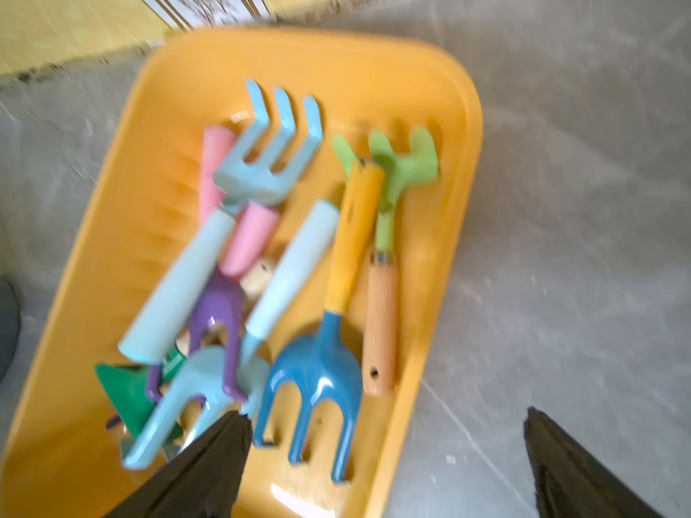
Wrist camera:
- Estimate how far from the lens pixel (594,351) is. Roughly is fine.
- I'd estimate 164 millimetres.
- When you look at this photo, can you tell me which of the two, pixel (408,151) or pixel (157,489), is positioned farther away from the camera that took it?
- Pixel (408,151) is more distant.
- Please report the distance between the lens and pixel (424,488). Roughly is fine.
- Pixel (424,488) sits about 188 millimetres away.
- Are the camera and pixel (441,37) more than 99 millimetres apart? (Y/N)
- Y
- What's the depth of pixel (592,63) in this frame? Roughly is fine.
- 186 millimetres, roughly.
- Estimate the camera's range to pixel (77,102). Roughly is fine.
- Looks like 378 millimetres.
- How distant is pixel (592,63) from pixel (157,489)? Roughly is fine.
- 301 millimetres or so.
